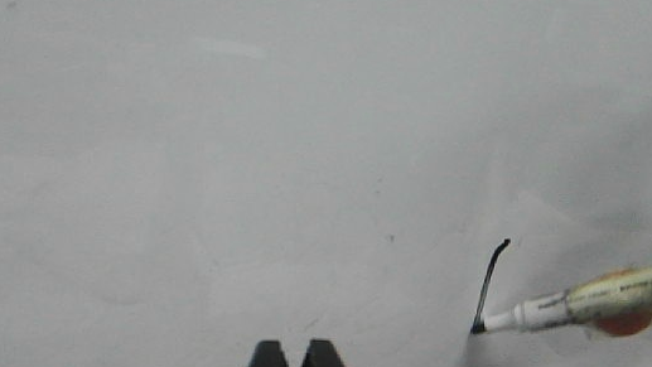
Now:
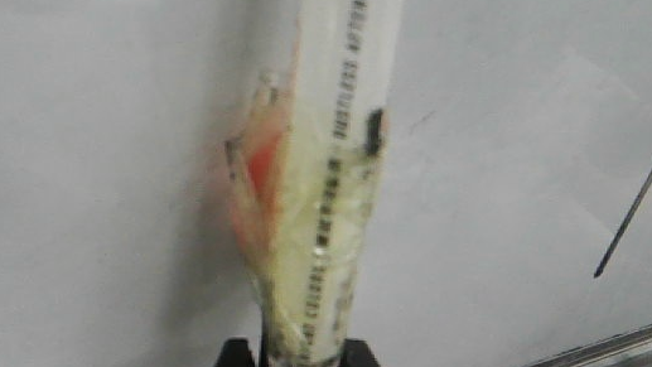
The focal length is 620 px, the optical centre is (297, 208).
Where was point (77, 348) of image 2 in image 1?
out of view
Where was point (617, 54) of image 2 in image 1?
[422, 282]
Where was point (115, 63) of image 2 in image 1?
[149, 329]
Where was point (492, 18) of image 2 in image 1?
[339, 279]
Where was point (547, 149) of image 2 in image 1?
[390, 335]
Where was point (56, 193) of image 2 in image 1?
out of view
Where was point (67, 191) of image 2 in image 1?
out of view
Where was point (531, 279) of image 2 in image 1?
out of view
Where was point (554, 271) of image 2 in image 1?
out of view
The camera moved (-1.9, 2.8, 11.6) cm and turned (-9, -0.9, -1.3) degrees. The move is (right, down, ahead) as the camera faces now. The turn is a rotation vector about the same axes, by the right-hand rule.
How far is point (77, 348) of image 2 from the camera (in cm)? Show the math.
Match in image 1: out of view, so can't triangulate
Depth by eye ≈ 11.6 cm
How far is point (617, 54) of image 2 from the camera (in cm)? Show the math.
Match in image 1: (422, 282)
Lens distortion: small
Corrected for the turn = (422, 282) rotated by (9, 0.9, 1.3) degrees = (431, 187)
Parallax in x = 431 − 617 = -186 px
Pixels from centre = 431 − 297 = 134 px
Depth = (focal length × move right − pixels from centre × move ahead) ÷ parallax = (620 × (-1.9) − 134 × 11.6) ÷ (-186) = (-1178 − 1554.4) ÷ (-186) = -2732.4 ÷ (-186) = 14.7 cm
